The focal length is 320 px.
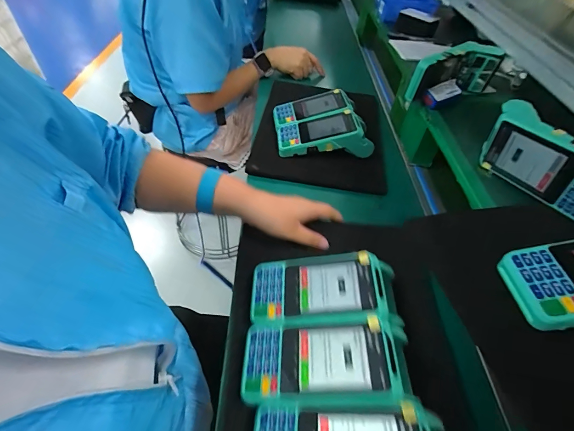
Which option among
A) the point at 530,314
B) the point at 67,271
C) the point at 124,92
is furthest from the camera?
the point at 124,92

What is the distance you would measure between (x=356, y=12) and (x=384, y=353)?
1229 millimetres

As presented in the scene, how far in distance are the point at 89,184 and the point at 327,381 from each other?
0.264 meters

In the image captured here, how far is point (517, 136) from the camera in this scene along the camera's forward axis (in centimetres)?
38.7

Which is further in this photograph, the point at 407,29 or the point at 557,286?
the point at 407,29

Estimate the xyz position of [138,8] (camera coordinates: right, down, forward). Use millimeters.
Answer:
(-320, -446, 692)

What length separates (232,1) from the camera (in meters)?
0.739

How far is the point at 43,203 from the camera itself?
0.652ft

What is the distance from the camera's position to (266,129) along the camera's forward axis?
65.7cm

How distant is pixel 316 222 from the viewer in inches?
16.87

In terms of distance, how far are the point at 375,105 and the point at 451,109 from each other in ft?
0.601

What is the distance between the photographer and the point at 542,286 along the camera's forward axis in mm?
281

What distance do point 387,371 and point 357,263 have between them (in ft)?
0.382

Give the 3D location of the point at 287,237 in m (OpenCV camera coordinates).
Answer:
(0.001, 0.029, 0.415)

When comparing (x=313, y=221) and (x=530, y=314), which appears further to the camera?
(x=313, y=221)

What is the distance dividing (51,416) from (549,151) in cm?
48.9

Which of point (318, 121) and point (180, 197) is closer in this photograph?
point (180, 197)

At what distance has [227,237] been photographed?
4.189ft

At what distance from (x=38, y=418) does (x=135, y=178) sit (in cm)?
27.1

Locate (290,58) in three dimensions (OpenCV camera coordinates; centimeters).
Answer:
(0.8, -37.7, 76.9)

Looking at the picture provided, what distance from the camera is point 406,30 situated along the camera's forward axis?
0.739m

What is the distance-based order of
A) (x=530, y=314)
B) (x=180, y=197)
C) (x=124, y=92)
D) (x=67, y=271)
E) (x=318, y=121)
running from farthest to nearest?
(x=124, y=92), (x=318, y=121), (x=180, y=197), (x=530, y=314), (x=67, y=271)

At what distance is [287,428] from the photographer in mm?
280
